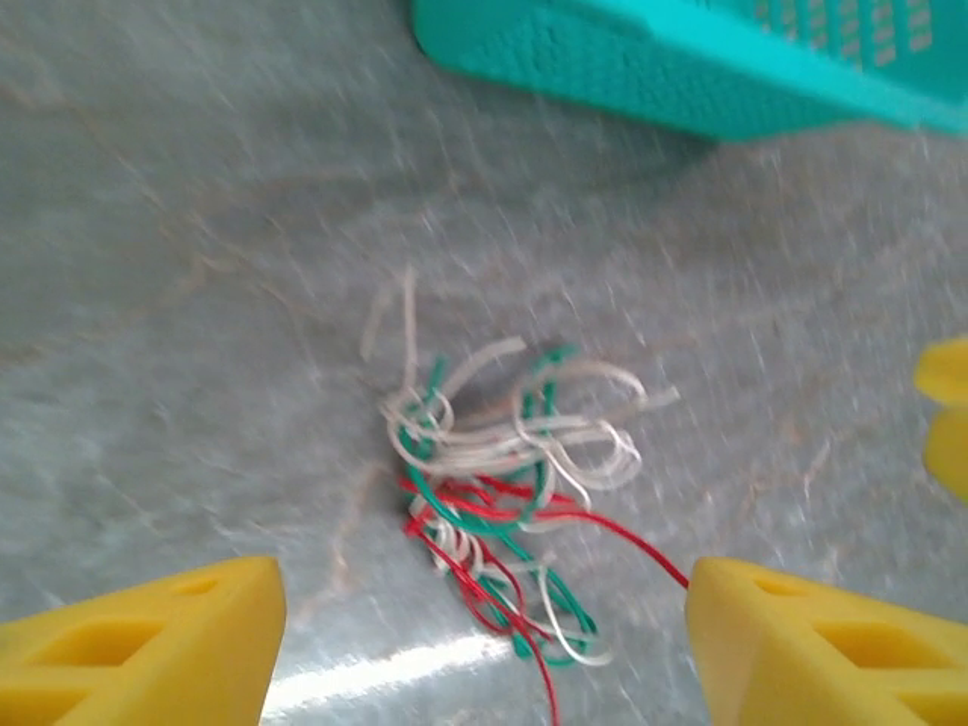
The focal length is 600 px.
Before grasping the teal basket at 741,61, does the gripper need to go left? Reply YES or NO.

NO

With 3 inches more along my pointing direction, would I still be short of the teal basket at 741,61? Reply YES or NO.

YES

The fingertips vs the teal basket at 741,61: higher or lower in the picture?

lower

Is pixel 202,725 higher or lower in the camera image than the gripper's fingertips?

lower

